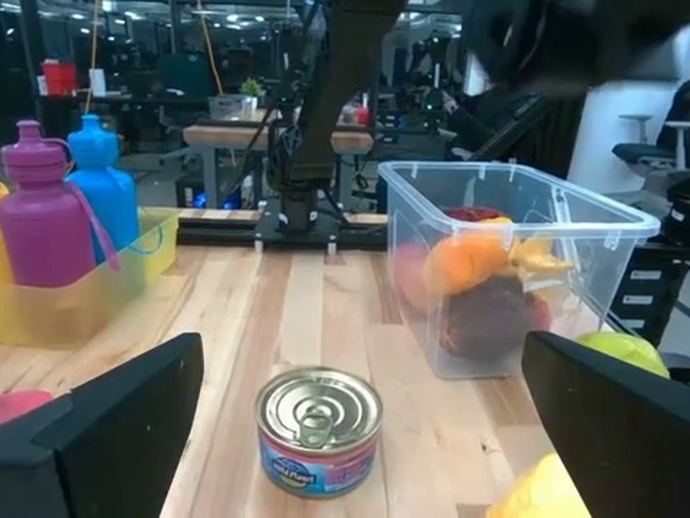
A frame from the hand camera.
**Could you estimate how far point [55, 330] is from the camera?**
about 415 mm

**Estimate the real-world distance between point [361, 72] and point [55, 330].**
about 409 mm

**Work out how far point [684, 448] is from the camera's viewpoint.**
about 67 mm

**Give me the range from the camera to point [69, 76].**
about 3789 mm

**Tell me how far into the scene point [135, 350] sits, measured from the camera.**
about 430 mm

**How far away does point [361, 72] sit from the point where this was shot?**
about 522 mm

